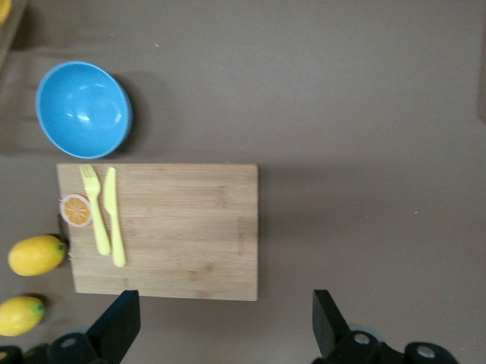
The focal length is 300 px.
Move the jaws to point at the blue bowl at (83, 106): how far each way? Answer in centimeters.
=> 24.0 cm to the left; 15.8 cm up
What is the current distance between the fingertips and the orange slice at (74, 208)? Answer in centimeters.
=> ~42.7 cm
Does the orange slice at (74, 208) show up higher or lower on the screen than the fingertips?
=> higher
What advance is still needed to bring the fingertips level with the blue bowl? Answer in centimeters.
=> ~30.3 cm
